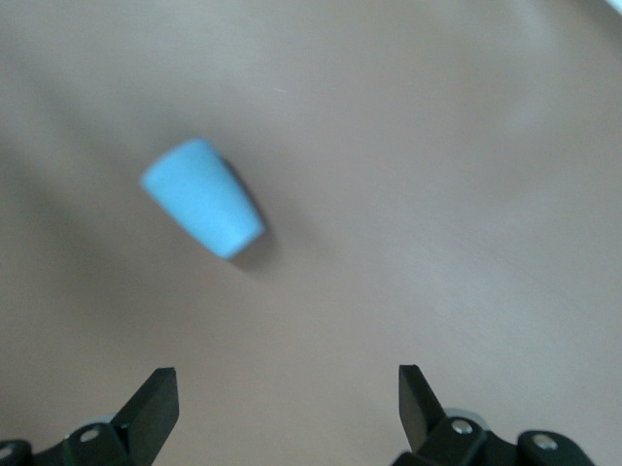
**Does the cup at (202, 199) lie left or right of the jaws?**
left

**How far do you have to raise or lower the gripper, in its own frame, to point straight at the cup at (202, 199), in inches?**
up: 2.8

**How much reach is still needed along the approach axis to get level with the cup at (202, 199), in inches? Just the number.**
7.7

